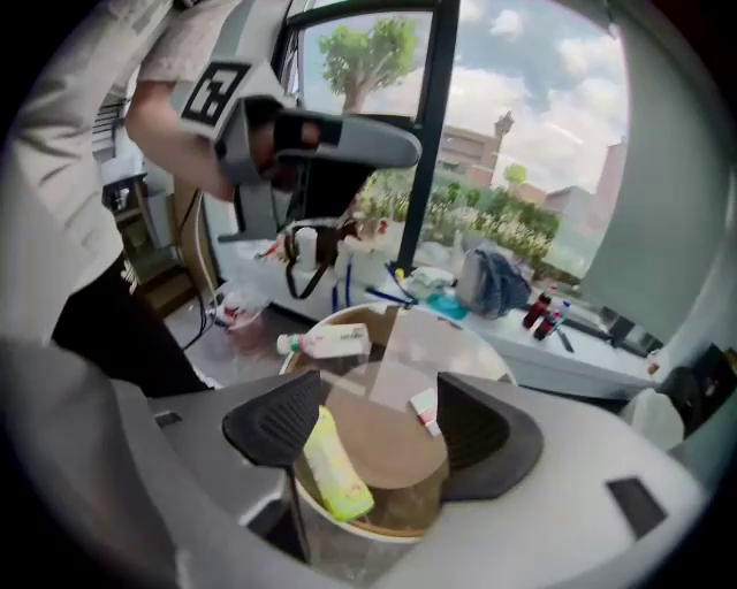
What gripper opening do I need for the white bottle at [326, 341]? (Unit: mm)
72 mm or so.
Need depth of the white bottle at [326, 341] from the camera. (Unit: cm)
Approximately 38.7 cm.
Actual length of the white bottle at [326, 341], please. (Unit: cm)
Approximately 21.7 cm.
